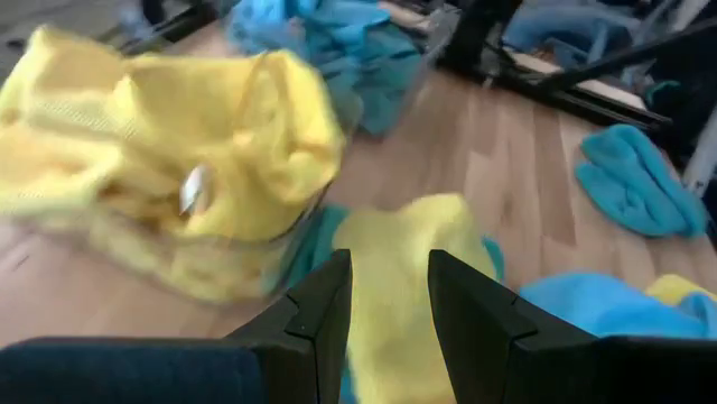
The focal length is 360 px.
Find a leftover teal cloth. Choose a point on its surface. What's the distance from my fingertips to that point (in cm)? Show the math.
Where the fingertips would meet: pixel (395, 269), depth ≈ 11.0 cm
Leftover teal cloth: pixel (633, 190), depth ≈ 43.9 cm
Ahead = object depth - fingertip depth = 43.9 - 11.0 = 32.9 cm
Right of the fingertips ≈ 32.2 cm
Down from the fingertips ≈ -3.8 cm
Total distance = √(ahead² + right² + down²) = √(32.9² + 32.2² + (-3.8)²) = 46.2 cm
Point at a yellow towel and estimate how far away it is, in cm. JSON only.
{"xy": [399, 374], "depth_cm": 21.4}
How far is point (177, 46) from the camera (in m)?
0.467
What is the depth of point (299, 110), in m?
0.240
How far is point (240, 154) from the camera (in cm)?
19.1
